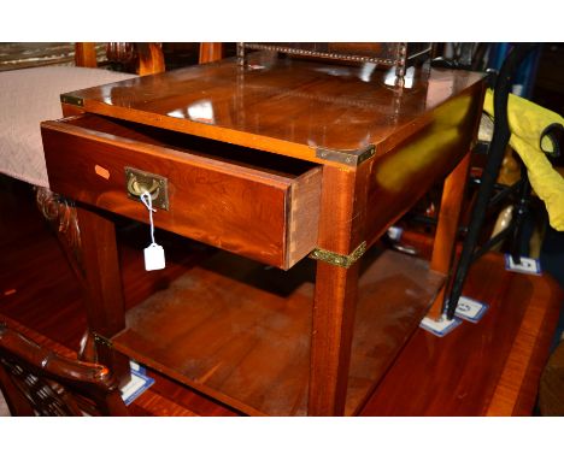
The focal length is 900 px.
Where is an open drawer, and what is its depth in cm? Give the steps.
Pixel: (191, 184)
Opposite edges: (43, 143), (316, 220)
Span in pixels = sqrt((316 - 43)^2 + (220 - 143)^2) = 284 px
Real span: about 40.3 cm
Distance = focal length * real span / span in pixels = 900 * 40.3 / 284 = 127.7 cm
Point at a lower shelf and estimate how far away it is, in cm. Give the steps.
Pixel: (271, 330)
Opposite edges: (115, 347), (426, 311)
Span in pixels = sqrt((426 - 115)^2 + (347 - 311)^2) = 313 px
Real span: about 60.4 cm
Distance = focal length * real span / span in pixels = 900 * 60.4 / 313 = 173.7 cm
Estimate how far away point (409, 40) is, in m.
1.529
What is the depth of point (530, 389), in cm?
177.6
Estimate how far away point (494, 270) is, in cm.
221.6
